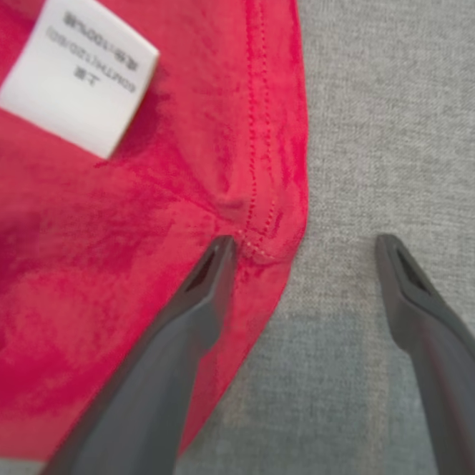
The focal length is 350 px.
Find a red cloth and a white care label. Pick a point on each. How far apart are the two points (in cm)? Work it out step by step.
Red cloth: at (19, 245), depth ≈ 8.5 cm
White care label: at (76, 82), depth ≈ 7.7 cm
Difference in the image plane ≈ 4.2 cm
Depth difference = 8.5 - 7.7 = 0.8 cm
Total distance = √(difference in the image plane² + depth difference²) = √(4.2² + 0.8²) = 4.3 cm
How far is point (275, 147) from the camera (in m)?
0.102
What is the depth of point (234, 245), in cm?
9.8
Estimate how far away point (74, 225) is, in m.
0.088
